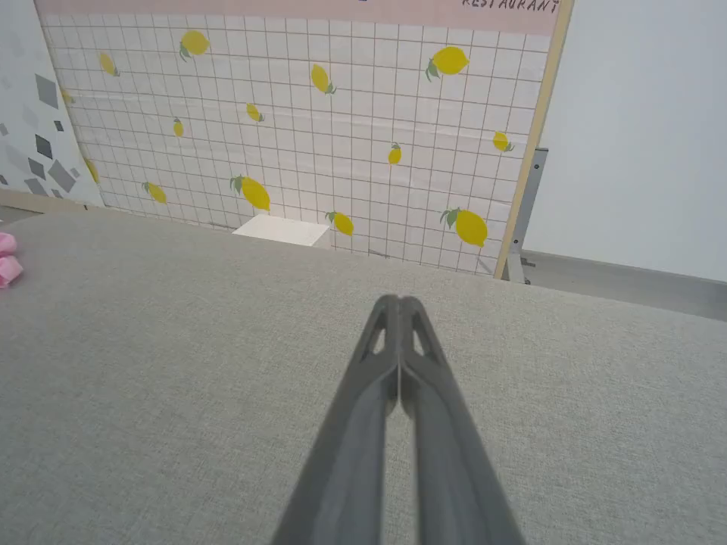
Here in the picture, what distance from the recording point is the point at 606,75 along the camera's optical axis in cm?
78.1

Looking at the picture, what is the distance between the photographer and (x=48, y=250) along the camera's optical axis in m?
0.457

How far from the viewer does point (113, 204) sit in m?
1.221

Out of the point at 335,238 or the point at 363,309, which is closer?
the point at 363,309

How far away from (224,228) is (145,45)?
480 mm

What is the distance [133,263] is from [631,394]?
501 millimetres

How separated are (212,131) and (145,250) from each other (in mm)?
628

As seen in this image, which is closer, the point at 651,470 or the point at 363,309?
the point at 651,470

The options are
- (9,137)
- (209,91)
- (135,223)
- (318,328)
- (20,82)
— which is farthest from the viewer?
(9,137)

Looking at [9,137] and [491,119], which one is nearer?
[491,119]

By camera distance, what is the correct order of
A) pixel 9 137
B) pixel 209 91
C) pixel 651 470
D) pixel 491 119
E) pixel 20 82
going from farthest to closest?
pixel 9 137 > pixel 20 82 > pixel 209 91 > pixel 491 119 > pixel 651 470

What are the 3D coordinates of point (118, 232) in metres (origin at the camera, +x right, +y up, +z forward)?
(-0.317, 0.053, 0.499)

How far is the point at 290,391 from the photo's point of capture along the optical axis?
275mm

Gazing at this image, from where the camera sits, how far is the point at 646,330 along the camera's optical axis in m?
0.345

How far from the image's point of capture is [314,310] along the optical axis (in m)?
0.355

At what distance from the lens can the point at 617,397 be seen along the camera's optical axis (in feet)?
0.901

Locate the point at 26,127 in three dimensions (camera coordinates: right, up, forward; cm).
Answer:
(-102.4, 44.2, 115.4)

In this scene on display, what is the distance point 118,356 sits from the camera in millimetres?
306

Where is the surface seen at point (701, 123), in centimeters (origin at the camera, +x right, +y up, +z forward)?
(75.8, 33.4, 76.8)

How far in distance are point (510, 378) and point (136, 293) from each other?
1.171 feet

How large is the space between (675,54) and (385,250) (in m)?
0.765

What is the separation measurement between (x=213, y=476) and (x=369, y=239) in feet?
2.642

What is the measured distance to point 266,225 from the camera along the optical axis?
3.334 feet
